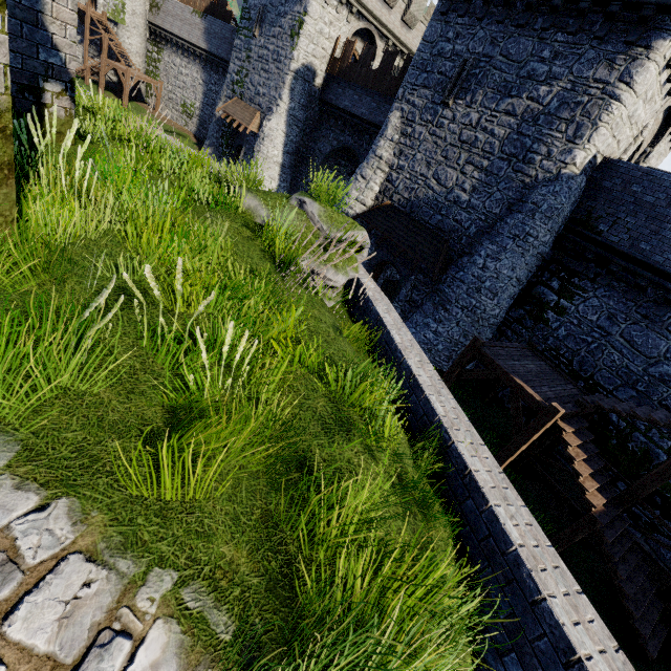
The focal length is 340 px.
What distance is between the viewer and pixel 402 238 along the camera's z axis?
16.4 meters

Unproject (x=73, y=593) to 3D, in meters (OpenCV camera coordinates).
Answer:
(-1.21, 1.20, 1.56)

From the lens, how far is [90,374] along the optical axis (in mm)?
2500

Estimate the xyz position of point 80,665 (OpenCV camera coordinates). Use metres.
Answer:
(-1.06, 1.37, 1.40)

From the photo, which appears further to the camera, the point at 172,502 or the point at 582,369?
the point at 582,369

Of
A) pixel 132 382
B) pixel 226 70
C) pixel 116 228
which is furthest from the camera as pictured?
pixel 226 70

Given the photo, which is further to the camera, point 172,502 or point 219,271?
point 219,271

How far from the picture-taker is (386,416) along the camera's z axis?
3.42m

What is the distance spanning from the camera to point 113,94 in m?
34.7

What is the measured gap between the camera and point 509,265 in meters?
13.4

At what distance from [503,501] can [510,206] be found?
44.0ft

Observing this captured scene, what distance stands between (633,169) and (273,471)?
16.0 m

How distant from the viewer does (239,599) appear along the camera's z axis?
5.92ft

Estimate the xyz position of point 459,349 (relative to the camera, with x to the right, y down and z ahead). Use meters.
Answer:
(5.56, 0.63, 15.01)

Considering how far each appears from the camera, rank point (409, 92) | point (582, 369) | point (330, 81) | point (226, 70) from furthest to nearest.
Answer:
1. point (226, 70)
2. point (330, 81)
3. point (409, 92)
4. point (582, 369)

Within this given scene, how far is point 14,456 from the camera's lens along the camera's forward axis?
6.21 ft

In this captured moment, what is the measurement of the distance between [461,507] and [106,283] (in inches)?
171

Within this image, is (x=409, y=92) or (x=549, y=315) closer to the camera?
(x=549, y=315)

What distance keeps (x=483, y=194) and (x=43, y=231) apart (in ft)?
49.7

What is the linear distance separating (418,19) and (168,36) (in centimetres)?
2626

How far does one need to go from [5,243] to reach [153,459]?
2.28m

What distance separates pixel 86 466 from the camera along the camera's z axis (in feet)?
6.59

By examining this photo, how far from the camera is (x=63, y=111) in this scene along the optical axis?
17.9 feet
